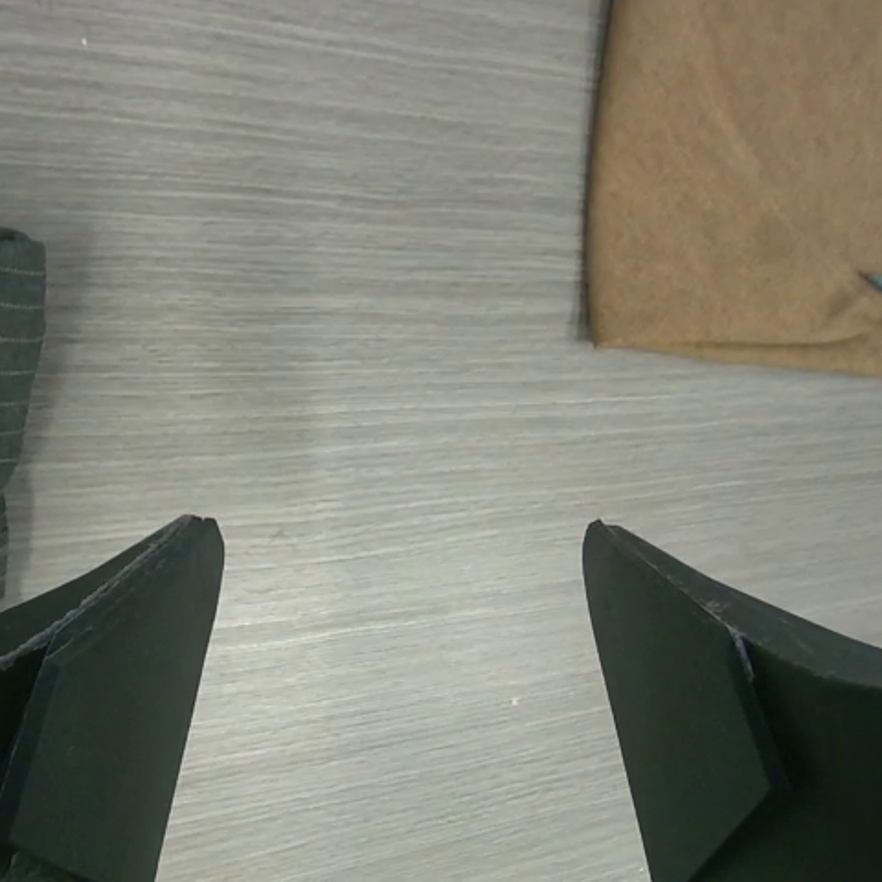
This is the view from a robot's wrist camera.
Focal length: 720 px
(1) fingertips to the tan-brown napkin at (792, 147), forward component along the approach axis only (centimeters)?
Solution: Still 30.2 centimeters.
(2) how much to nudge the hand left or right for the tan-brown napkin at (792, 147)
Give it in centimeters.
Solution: 21.7 centimeters to the right, approximately.
